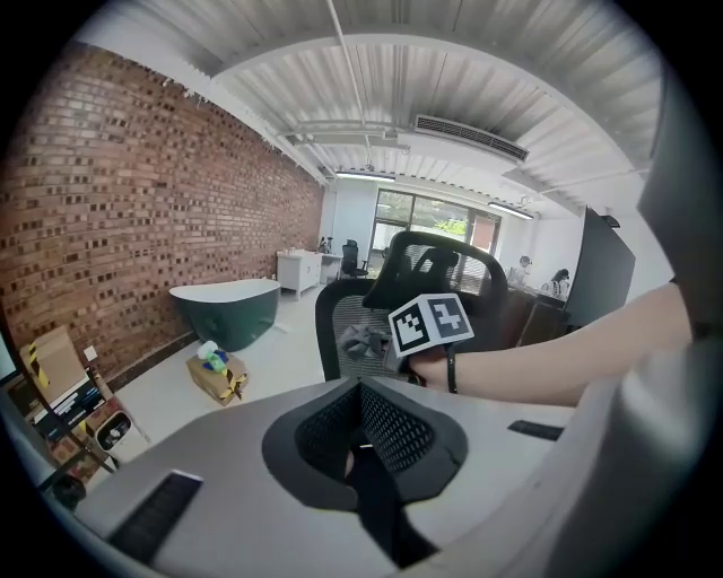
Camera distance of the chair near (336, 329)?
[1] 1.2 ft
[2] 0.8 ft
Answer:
[1] 1.2 ft
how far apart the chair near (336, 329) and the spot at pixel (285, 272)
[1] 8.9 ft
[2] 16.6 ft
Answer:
[1] 8.9 ft
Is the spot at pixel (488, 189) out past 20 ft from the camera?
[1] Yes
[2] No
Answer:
[2] No
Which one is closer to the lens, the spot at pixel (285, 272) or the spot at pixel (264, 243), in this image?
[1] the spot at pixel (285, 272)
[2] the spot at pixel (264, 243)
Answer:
[2] the spot at pixel (264, 243)
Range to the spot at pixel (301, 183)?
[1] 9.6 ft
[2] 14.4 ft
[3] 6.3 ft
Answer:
[1] 9.6 ft
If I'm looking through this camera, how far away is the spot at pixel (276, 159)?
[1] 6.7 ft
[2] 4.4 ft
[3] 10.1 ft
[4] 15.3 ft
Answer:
[1] 6.7 ft
